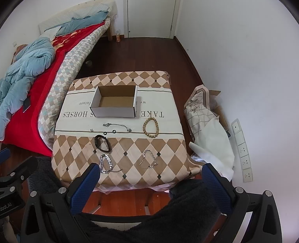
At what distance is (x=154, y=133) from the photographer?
469 mm

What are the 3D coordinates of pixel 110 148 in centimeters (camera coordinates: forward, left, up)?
(42.6, 14.6, -9.9)

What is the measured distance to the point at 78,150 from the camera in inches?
16.15

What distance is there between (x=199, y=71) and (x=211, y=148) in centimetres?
96.3

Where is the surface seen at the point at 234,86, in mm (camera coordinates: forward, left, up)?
(705, -622, 268)

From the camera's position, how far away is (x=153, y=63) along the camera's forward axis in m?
1.43

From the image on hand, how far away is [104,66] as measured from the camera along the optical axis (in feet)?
4.54

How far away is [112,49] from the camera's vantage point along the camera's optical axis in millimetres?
1624

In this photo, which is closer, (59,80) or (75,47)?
(59,80)

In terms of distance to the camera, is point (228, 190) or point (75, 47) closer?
point (228, 190)

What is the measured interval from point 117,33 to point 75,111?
200.4 cm

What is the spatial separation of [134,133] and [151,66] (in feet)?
3.94

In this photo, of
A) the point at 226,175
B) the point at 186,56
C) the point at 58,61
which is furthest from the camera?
the point at 186,56

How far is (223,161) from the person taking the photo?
24.76 inches

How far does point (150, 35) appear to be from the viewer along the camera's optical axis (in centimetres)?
188.1

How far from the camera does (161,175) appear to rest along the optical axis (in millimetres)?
390

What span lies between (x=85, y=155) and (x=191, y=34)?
1.77 meters
